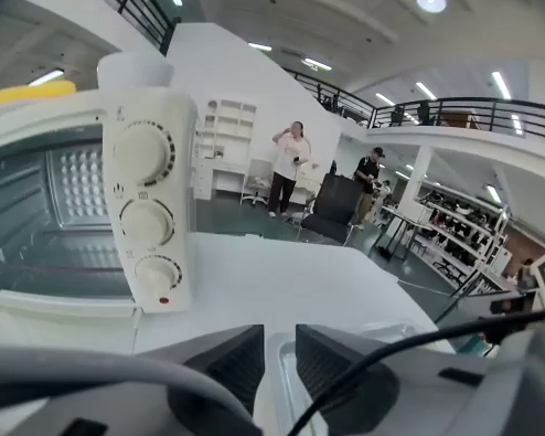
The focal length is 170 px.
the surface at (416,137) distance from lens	305 centimeters
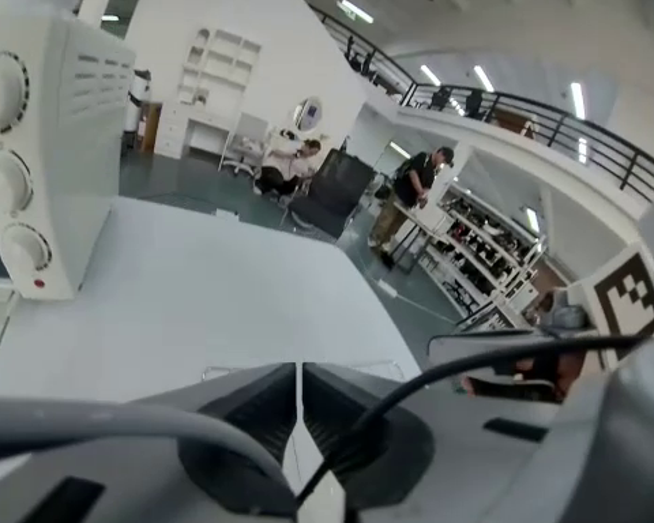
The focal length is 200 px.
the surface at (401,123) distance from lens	456 centimeters
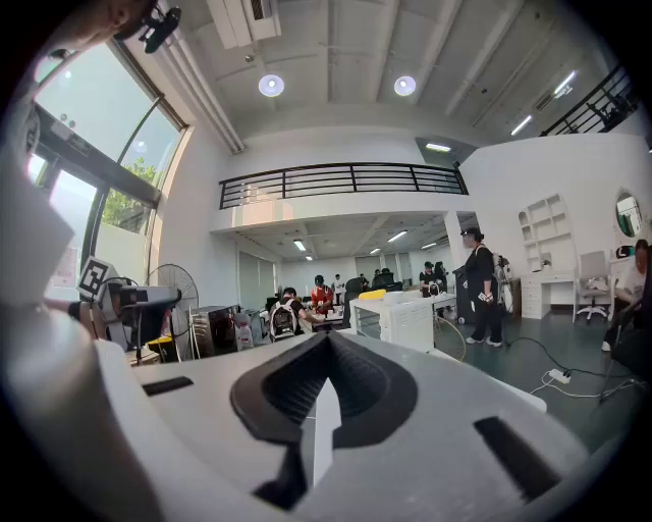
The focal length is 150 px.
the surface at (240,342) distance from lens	266 centimeters
